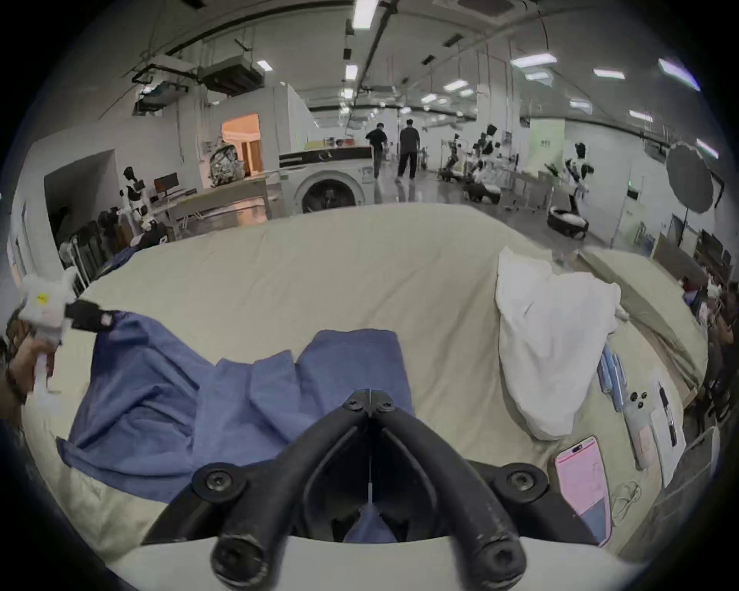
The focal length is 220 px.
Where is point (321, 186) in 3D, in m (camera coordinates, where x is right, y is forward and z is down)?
(-0.304, 1.252, -0.692)

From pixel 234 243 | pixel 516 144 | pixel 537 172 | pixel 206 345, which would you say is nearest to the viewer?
pixel 206 345

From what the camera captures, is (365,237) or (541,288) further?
(365,237)

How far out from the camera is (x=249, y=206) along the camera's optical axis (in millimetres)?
3926

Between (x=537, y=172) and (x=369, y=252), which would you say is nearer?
(x=369, y=252)

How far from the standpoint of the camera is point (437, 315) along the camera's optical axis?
1.057ft

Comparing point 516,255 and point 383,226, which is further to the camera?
point 383,226

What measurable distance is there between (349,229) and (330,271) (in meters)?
0.23

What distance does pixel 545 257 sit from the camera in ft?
1.57

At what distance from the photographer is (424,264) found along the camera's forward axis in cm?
44.4

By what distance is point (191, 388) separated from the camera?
0.21 metres

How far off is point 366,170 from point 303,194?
1.393ft

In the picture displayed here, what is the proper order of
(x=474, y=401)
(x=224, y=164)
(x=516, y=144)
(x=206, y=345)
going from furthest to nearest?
(x=516, y=144), (x=224, y=164), (x=206, y=345), (x=474, y=401)

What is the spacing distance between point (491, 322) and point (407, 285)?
0.514ft

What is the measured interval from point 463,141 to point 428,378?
23.270ft

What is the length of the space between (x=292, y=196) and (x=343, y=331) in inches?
49.18

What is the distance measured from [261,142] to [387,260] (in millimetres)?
6428

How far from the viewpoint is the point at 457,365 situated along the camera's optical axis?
0.25 m

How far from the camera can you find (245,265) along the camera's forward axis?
47.9 cm

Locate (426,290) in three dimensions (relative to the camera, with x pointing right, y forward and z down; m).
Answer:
(0.100, 0.371, -0.008)

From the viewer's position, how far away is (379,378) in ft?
0.76

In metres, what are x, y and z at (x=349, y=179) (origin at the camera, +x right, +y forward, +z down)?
(-0.122, 1.234, -0.720)

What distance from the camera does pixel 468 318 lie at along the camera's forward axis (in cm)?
31.2
